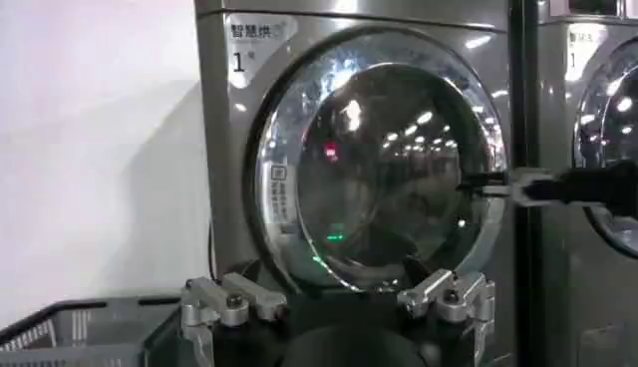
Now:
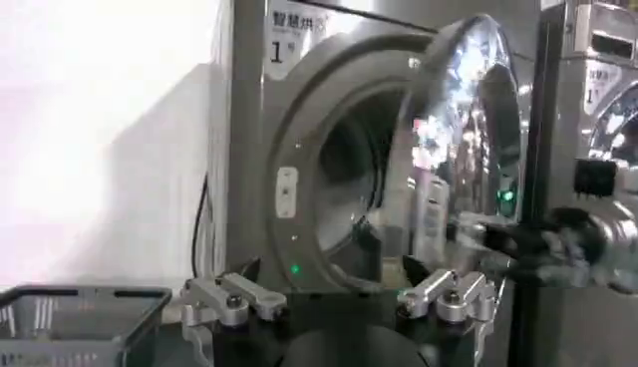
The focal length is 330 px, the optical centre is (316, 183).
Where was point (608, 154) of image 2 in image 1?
[602, 116]
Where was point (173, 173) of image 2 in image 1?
[184, 188]
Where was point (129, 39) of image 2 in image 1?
[129, 69]
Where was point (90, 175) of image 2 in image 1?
[109, 198]
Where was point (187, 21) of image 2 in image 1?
[181, 45]
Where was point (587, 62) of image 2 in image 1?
[566, 26]
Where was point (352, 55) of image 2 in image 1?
[313, 54]
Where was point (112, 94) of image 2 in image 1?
[120, 122]
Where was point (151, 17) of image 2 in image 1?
[147, 46]
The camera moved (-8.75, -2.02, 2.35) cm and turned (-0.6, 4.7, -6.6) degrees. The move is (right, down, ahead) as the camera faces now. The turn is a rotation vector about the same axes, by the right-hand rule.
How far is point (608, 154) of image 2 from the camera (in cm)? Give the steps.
Same point in image 1: (602, 116)
Lens distortion: small
With the camera's turn undone = (602, 116) rotated by (0.6, -4.7, 6.6) degrees = (564, 147)
Shift in x = 564 − 608 = -44 px
Pixels from centre = 564 − 316 = 248 px
Depth = (focal length × move right − pixels from centre × move ahead) ÷ shift = (330 × (-8.75) − 248 × 2.35) ÷ (-44) = (-2887.5 − 582.8) ÷ (-44) = -3470.3 ÷ (-44) = 78.9 cm
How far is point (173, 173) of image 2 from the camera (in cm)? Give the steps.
Same point in image 1: (184, 188)
Lens distortion: small
With the camera's turn undone = (184, 188) rotated by (0.6, -4.7, 6.6) degrees = (152, 167)
Shift in x = 152 − 173 = -21 px
Pixels from centre = 152 − 316 = -164 px
Depth = (focal length × move right − pixels from centre × move ahead) ÷ shift = (330 × (-8.75) − (-164) × 2.35) ÷ (-21) = (-2887.5 − (-385.4)) ÷ (-21) = -2502.1 ÷ (-21) = 119.1 cm
